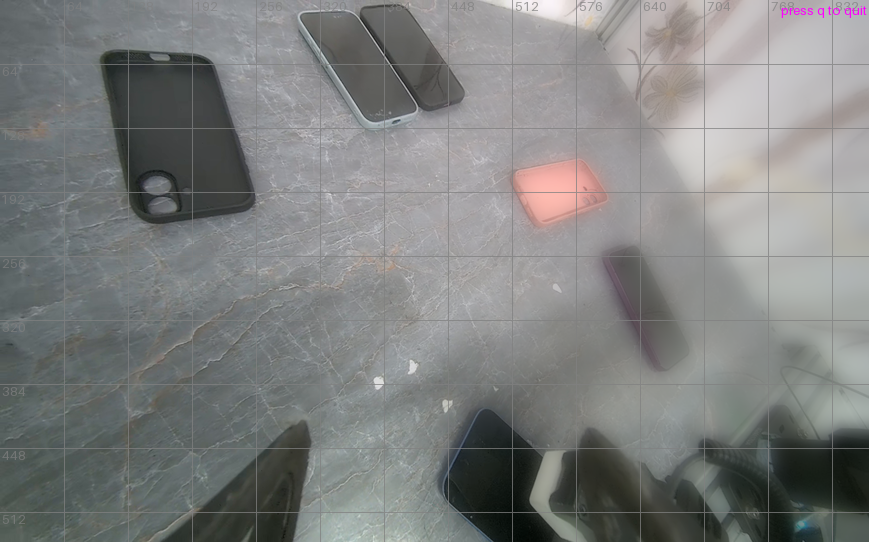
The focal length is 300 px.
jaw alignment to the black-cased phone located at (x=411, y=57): 1.4 inches to the left, then 5.5 inches up.
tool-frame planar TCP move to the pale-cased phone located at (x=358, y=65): 3.6 inches to the left, then 4.9 inches up.
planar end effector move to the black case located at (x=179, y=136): 8.2 inches to the left, then 2.6 inches up.
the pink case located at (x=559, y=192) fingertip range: 15.0 inches.
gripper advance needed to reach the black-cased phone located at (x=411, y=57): 15.3 inches.
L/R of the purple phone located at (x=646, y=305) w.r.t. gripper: Right.
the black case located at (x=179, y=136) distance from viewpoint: 9.5 inches.
